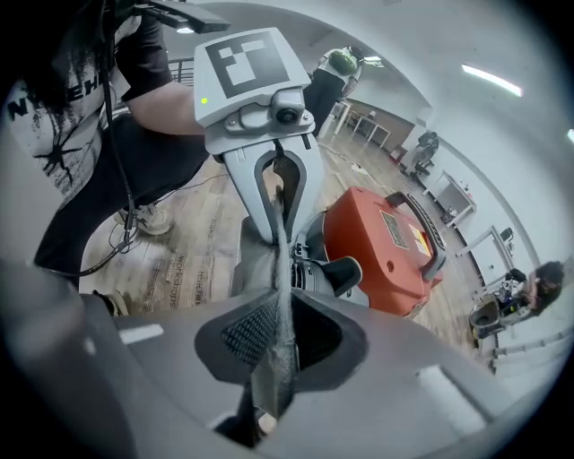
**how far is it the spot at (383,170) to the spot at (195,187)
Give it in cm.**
I get 281.1 centimetres.

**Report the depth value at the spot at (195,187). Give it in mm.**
The camera is 669 millimetres from the spot at (195,187).

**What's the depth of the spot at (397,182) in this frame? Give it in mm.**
2059 millimetres from the camera.

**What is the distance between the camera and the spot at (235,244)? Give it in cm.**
54.9 centimetres or so.

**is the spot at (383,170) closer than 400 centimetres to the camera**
Yep.

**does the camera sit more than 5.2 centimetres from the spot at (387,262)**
Yep.

